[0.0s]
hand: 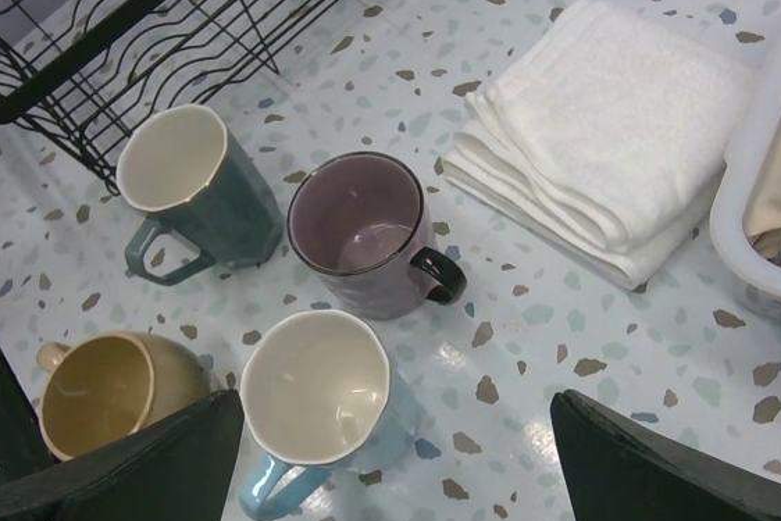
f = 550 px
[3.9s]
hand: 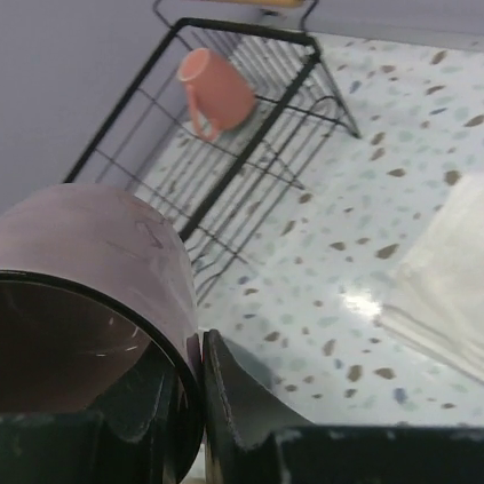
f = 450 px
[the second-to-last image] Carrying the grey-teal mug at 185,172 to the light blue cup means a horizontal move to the right in the frame.
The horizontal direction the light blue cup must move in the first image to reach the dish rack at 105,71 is left.
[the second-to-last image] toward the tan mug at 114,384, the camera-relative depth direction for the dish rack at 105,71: closer
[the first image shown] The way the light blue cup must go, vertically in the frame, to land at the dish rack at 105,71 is up.
